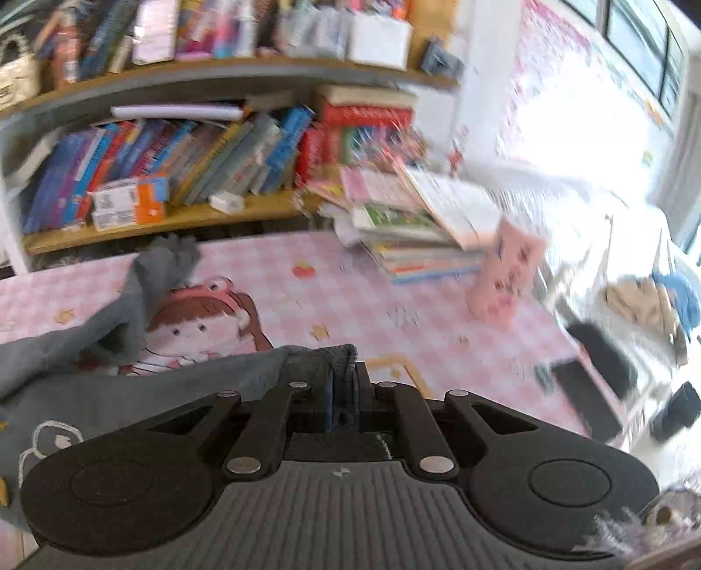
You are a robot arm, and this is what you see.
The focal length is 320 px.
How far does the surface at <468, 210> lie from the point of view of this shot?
55.1 cm
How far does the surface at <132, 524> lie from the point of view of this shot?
3.4 cm
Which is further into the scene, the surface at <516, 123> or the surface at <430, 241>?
The surface at <516, 123>
